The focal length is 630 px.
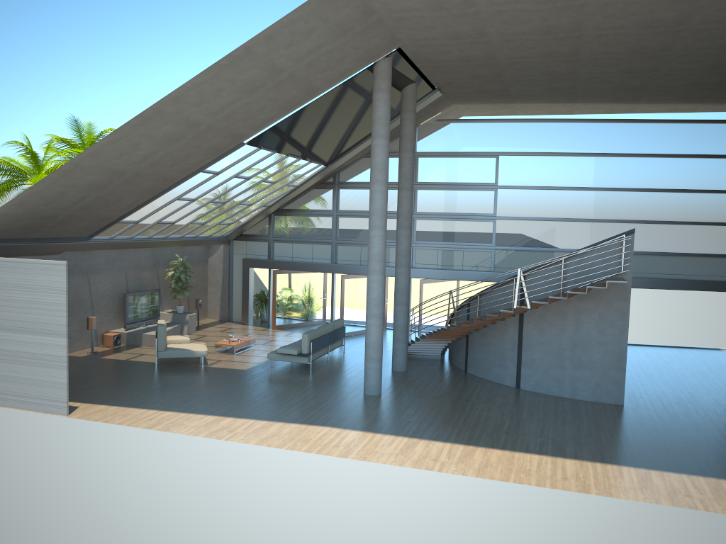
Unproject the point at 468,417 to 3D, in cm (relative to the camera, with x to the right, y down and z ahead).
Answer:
(198, 274, 1181)

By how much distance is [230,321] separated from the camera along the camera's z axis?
2202 centimetres

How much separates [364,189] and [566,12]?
998 cm

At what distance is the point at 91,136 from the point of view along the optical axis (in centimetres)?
2559

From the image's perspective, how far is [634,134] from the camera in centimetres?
1772

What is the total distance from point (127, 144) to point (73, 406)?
16.3ft

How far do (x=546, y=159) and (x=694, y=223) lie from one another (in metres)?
4.44

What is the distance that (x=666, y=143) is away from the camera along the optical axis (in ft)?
57.8

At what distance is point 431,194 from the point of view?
18887 mm

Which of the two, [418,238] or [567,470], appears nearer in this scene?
[567,470]

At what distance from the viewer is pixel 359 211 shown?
19.7 metres

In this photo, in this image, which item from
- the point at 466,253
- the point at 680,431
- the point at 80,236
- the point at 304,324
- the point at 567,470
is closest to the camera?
the point at 567,470

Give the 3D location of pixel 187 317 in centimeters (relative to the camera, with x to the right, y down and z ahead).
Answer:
(-540, 141, 1935)

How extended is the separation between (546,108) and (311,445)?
511 inches

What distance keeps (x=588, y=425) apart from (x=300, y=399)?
5500mm

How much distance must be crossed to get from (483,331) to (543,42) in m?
6.49

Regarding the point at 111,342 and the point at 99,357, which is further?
the point at 111,342

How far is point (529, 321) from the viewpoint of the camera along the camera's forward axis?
45.2 ft

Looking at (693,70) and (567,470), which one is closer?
(567,470)

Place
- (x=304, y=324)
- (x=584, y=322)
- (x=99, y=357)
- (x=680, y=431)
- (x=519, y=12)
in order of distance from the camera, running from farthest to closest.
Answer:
(x=304, y=324) > (x=99, y=357) > (x=584, y=322) > (x=680, y=431) > (x=519, y=12)

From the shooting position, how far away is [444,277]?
18656 millimetres

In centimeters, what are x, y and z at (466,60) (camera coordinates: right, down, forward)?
(222, -453, 1345)

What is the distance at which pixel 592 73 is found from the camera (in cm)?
1423
